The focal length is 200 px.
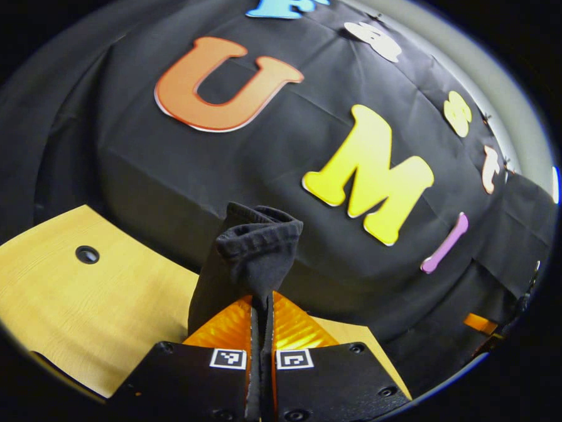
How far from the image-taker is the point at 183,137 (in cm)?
34.7

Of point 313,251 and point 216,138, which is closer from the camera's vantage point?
point 216,138

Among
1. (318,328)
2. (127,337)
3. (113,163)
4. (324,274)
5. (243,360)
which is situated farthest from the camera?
(324,274)

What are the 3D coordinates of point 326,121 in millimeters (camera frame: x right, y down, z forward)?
(99, -213, 380)

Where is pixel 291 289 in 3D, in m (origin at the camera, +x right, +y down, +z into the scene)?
(0.029, 0.236, 0.496)

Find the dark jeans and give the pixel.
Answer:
(256, 248)

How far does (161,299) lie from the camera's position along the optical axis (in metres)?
0.28

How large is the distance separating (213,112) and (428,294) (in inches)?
40.33

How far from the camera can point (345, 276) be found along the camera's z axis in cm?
50.6

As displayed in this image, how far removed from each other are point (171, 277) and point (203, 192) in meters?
0.22

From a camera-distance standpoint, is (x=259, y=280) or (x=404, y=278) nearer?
(x=259, y=280)

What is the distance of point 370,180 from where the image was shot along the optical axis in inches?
16.93

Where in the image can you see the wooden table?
(74,304)

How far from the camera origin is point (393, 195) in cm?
45.6

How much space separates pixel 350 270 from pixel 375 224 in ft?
0.52

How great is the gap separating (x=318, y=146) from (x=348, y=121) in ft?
0.34

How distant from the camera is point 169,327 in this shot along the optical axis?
0.760ft

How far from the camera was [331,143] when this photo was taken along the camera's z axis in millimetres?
394

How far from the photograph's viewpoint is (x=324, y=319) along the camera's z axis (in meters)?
0.55
